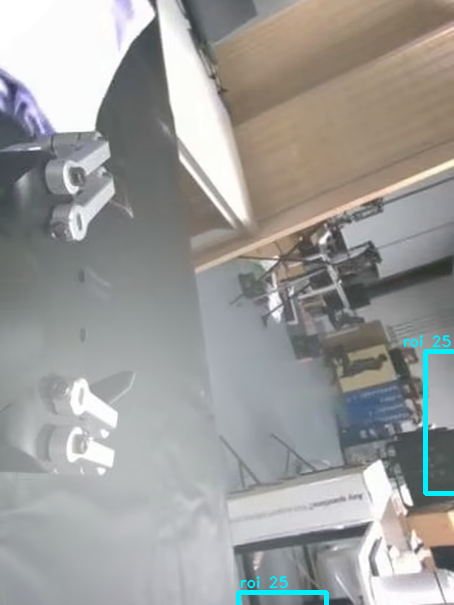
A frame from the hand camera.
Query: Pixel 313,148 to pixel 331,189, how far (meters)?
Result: About 0.21 meters apart.
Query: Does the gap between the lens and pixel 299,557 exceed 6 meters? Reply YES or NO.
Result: NO.
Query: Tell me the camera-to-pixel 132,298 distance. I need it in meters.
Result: I'd say 0.49 meters.
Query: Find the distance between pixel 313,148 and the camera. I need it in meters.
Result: 1.67 meters or so.
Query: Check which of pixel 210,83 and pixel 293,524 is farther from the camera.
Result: Pixel 210,83 sits farther back.
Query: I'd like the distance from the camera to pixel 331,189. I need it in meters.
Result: Depth: 1.60 meters.
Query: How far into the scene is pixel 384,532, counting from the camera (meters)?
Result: The camera is 1.58 meters from pixel 384,532.
